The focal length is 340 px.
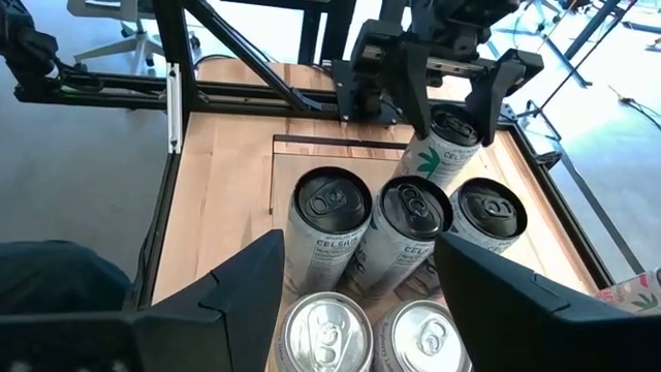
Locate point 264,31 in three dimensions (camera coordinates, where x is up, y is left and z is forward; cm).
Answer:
(95.0, 44.5, 205.6)

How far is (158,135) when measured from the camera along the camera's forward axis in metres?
1.64

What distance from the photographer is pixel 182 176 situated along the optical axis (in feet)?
1.85

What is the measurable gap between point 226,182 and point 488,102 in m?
0.43

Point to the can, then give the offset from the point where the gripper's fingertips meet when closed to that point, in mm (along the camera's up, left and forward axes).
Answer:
(443, 155), offset (45, -83, 185)

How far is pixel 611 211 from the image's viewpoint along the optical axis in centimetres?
201.1

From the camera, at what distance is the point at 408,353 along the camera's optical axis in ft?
0.69

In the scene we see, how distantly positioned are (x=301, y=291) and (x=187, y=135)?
44.8 cm

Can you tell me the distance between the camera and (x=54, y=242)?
74.5 cm

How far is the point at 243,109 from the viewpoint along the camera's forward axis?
2.204 feet

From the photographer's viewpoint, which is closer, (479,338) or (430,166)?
(479,338)

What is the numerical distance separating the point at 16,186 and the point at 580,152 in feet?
10.37

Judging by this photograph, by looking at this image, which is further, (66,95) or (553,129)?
(553,129)

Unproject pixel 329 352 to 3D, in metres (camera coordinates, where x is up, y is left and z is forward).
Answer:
(-0.100, 0.004, 0.200)

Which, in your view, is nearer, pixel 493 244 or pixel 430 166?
pixel 493 244

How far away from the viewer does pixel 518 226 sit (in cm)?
24.3

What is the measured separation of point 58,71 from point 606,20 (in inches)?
157.84

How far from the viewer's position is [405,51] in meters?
0.29
